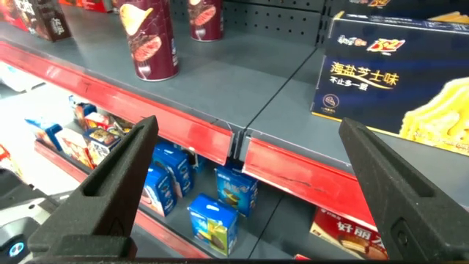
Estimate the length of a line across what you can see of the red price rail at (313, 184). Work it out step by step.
Physical size ≈ 4.3 cm
Opposite edges: (306, 200), (323, 163)
Size in the image = √((323 - 306)² + (200 - 163)²) = 41 px
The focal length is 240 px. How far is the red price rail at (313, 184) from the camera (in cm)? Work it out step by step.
Depth = focal length · physical size / size in the image = 240 · 4.3 / 41 = 25.2 cm
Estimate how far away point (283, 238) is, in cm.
59.9
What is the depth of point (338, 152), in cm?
24.5
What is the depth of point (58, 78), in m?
0.42
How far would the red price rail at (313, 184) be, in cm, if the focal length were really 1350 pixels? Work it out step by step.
Depth = focal length · physical size / size in the image = 1350 · 4.3 / 41 = 141.6 cm
